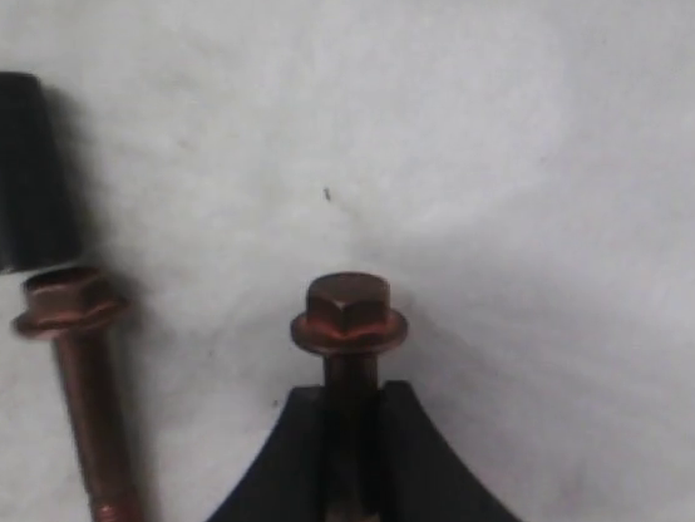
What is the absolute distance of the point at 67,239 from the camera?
0.372 feet

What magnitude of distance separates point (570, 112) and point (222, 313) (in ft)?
0.265

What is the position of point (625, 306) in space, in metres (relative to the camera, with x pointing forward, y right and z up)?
(0.128, 0.057, -0.009)

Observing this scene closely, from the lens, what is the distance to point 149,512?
0.141 metres

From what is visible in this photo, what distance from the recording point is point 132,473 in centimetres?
13.1

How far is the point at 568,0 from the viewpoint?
11.3 cm

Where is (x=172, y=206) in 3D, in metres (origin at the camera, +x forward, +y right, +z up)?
(0.124, -0.035, 0.011)

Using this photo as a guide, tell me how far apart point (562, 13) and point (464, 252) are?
1.92 inches

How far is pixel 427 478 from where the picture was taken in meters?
0.084

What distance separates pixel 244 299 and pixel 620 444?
0.087m

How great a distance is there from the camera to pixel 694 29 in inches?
4.51

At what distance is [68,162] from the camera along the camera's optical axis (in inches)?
4.75

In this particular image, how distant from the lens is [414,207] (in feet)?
0.410

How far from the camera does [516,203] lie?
0.407 feet

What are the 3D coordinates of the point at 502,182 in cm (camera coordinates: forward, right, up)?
(12.3, 3.1, 1.6)

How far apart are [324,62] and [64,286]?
0.063 metres

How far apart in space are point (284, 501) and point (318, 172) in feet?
0.210

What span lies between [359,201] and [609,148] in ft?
0.163
